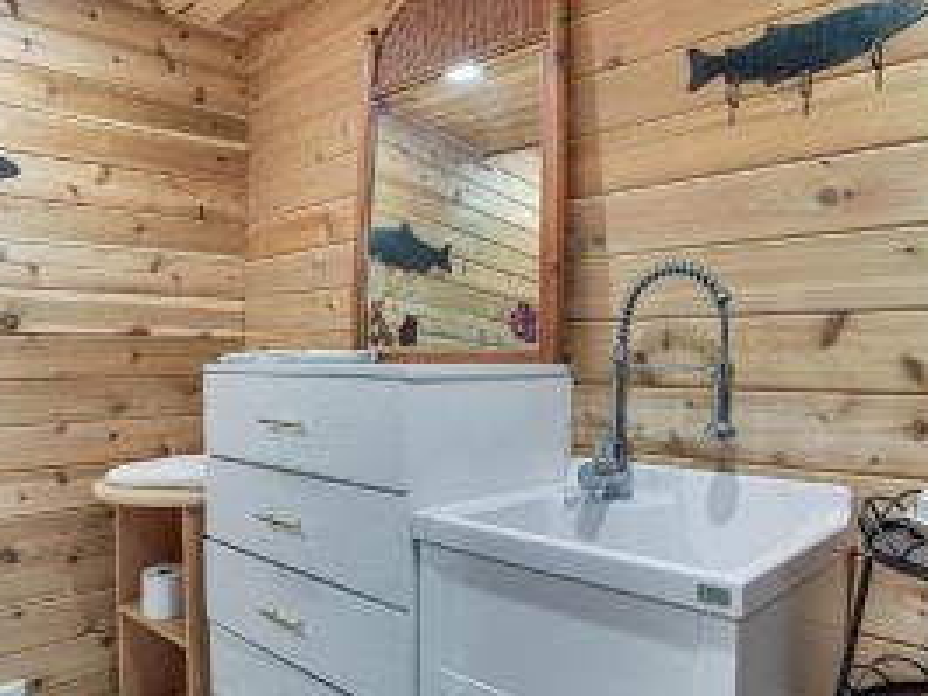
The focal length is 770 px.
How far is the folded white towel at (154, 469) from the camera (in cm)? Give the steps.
Edge pixels: (105, 473), (205, 473)
Actual span ≈ 27.2 cm
Apparent span = 205 − 105 = 100 px
Distance from the camera = focal length × actual span / apparent span = 770 × 27.2 / 100 = 209.4 cm
